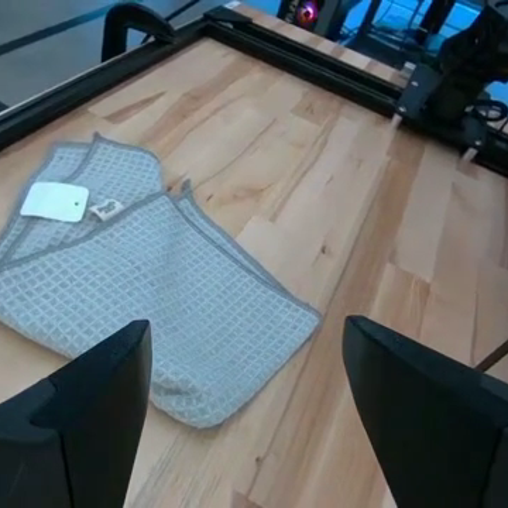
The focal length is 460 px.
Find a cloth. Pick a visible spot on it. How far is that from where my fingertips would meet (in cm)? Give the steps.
Where the fingertips would meet: pixel (245, 339), depth ≈ 11.0 cm
Cloth: pixel (72, 280), depth ≈ 31.3 cm
Ahead = object depth - fingertip depth = 31.3 - 11.0 = 20.3 cm
Right of the fingertips ≈ -9.9 cm
Down from the fingertips ≈ -0.5 cm
Total distance = sqrt(ahead^2 + right^2 + down^2) = sqrt(20.3^2 + (-9.9)^2 + (-0.5)^2) = 22.6 cm
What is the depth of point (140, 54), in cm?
58.6
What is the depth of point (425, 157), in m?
0.59
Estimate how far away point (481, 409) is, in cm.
6.2
